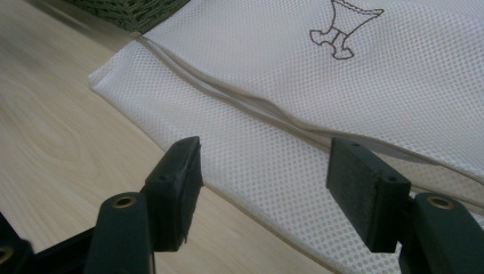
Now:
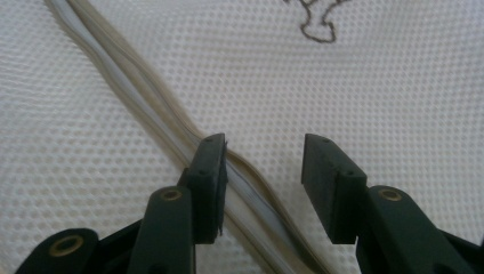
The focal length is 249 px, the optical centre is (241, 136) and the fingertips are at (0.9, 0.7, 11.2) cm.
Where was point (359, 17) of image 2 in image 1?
[362, 39]
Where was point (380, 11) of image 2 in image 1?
[373, 32]
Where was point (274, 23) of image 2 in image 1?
[318, 58]
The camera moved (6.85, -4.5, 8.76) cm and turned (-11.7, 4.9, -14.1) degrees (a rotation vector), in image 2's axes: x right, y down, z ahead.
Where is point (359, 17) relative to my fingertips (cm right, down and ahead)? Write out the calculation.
In image 1: (362, 39)
Lens distortion: too large to triangulate
Depth by eye ≈ 16.9 cm
Right of the camera = (x - centre x) × depth / focal length = (359 - 241) × 16.9 / 249 = 8.0 cm
Down from the camera = (y - centre y) × depth / focal length = (17 - 136) × 16.9 / 249 = -8.1 cm
Offset = (right, down, depth) - fingertips = (8.0, -8.1, 16.9) - (0.9, 0.7, 11.2) = (7.1, -8.8, 5.7) cm
Would closing now pinch that exact spot? no
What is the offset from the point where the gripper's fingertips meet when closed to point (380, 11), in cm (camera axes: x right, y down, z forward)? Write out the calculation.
In image 1: (373, 32)
Lens distortion: small
Without the rotation = (373, 32) rotated by (11.7, -4.9, 14.1) degrees = (387, 10)
Parallax in x = 387 - 380 = 7 px, too small to triangulate
Depth by eye ≈ 17.0 cm
Right of the camera = (x - centre x) × depth / focal length = (380 - 241) × 17.0 / 249 = 9.5 cm
Down from the camera = (y - centre y) × depth / focal length = (11 - 136) × 17.0 / 249 = -8.5 cm
Offset = (right, down, depth) - fingertips = (9.5, -8.5, 17.0) - (0.9, 0.7, 11.2) = (8.6, -9.2, 5.8) cm
Would closing now pinch that exact spot? no
